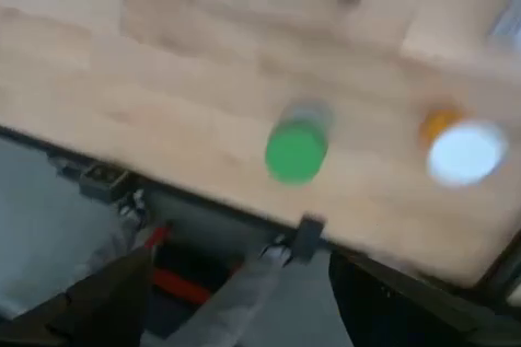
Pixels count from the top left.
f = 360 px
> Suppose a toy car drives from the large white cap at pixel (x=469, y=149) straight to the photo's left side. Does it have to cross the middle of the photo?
Yes.
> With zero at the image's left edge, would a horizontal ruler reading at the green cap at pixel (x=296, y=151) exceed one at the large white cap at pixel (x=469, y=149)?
No.
